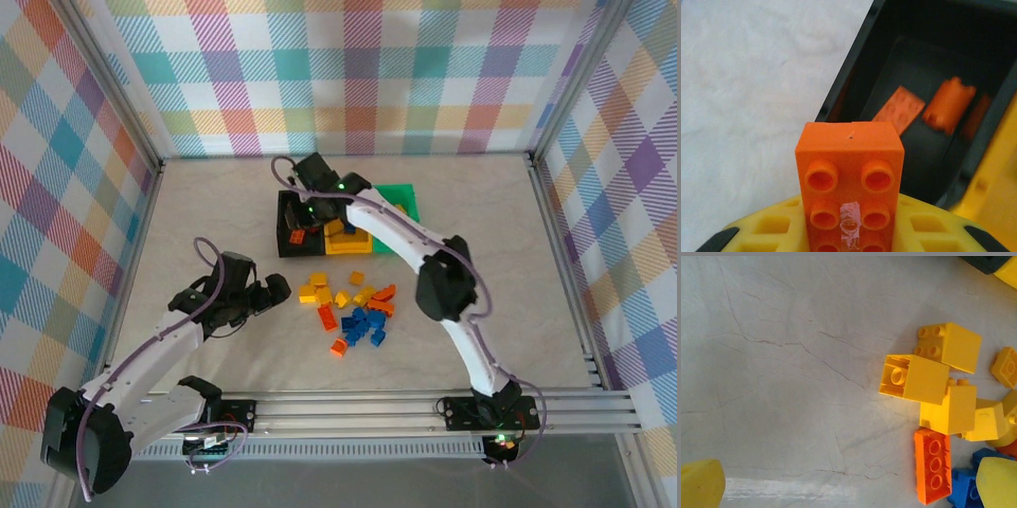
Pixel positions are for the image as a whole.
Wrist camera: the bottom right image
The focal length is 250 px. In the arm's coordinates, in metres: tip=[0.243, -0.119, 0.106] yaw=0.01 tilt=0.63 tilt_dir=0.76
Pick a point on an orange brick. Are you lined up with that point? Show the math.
Orange brick: at (932, 465)
Going straight down, the gripper lands at: (786, 423)
Error right in the image ~ 0.126 m
Error up in the image ~ -0.049 m
Image right, in the arm's axes = (cos(yaw), sin(yaw)) = (cos(0.01), sin(0.01)) = (1.000, 0.010)
Image up, in the arm's axes = (-sin(yaw), cos(yaw)) = (-0.010, 1.000)
Move = error right * image right + error up * image up = 0.126 * (1.000, 0.010) + (-0.049) * (-0.010, 1.000) = (0.126, -0.048) m
Target = tip + move = (0.243, -0.119) + (0.126, -0.048) = (0.369, -0.167) m
Distance to move = sqrt(0.126**2 + (-0.048)**2) = 0.135 m
Lined up (within 0.02 m)? 0.135 >= 0.02, so no
